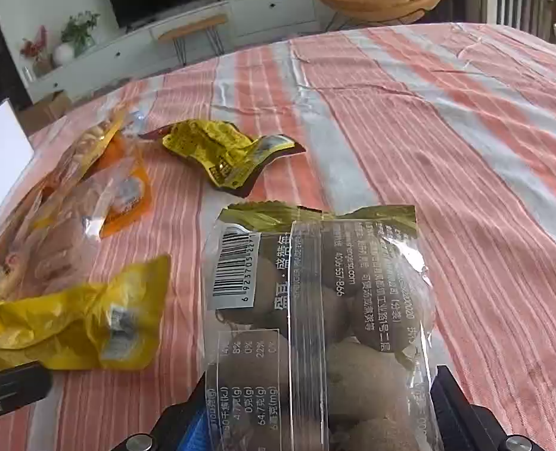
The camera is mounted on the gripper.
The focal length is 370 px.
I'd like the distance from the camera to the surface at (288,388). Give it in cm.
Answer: 8.1 centimetres
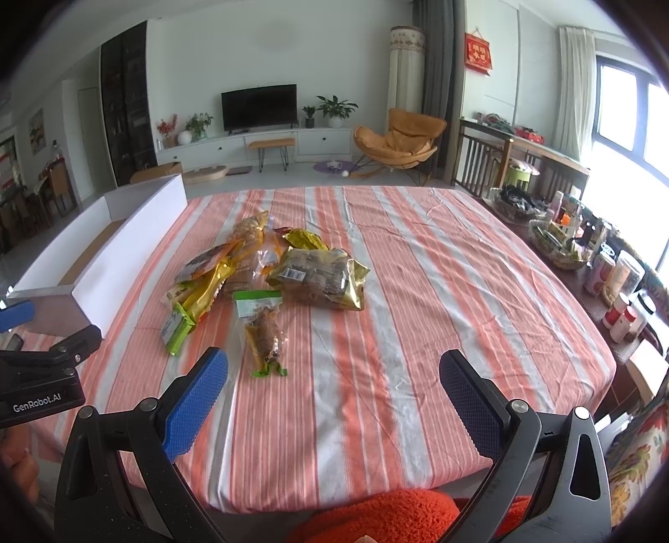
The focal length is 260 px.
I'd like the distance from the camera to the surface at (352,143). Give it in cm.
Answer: 263.3 centimetres
